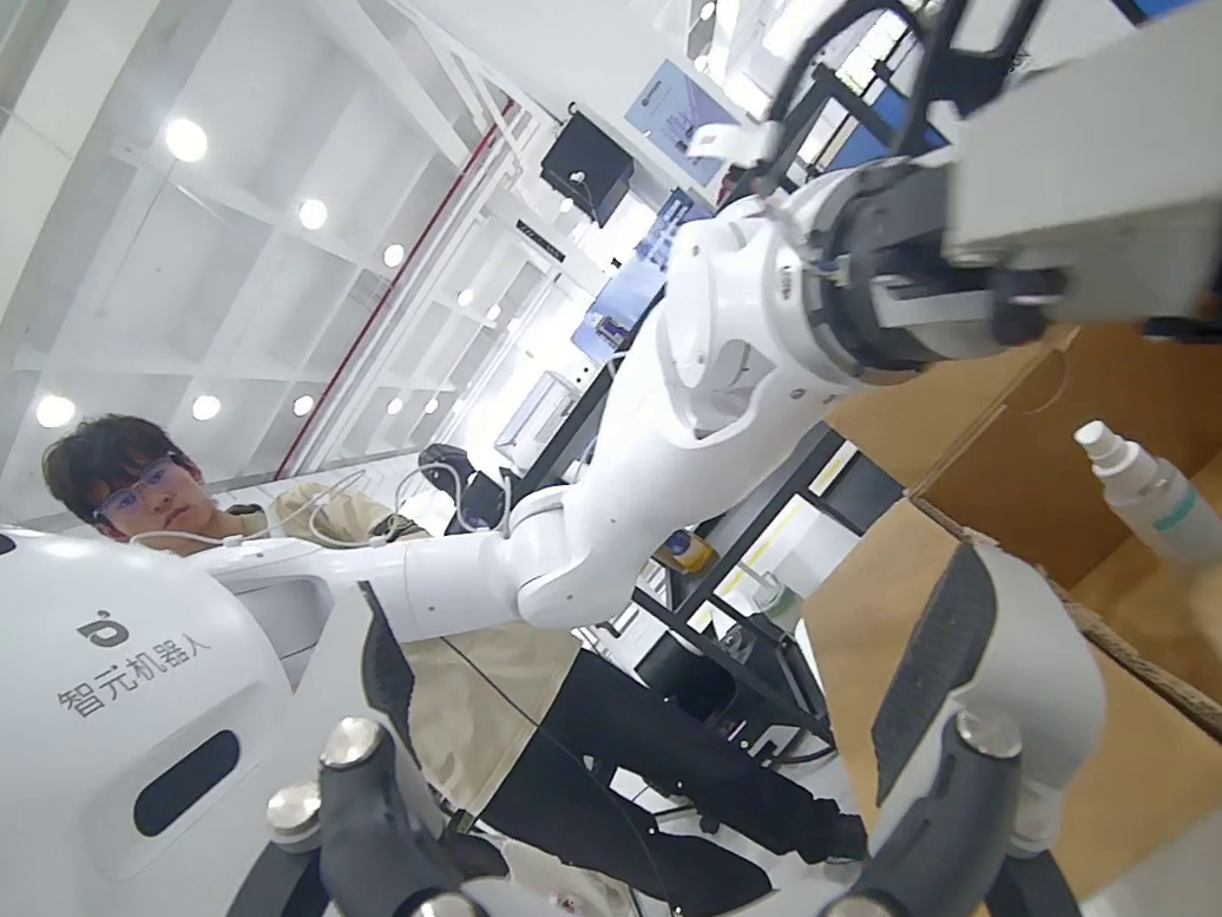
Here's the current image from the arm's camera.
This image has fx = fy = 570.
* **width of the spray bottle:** 43 millimetres
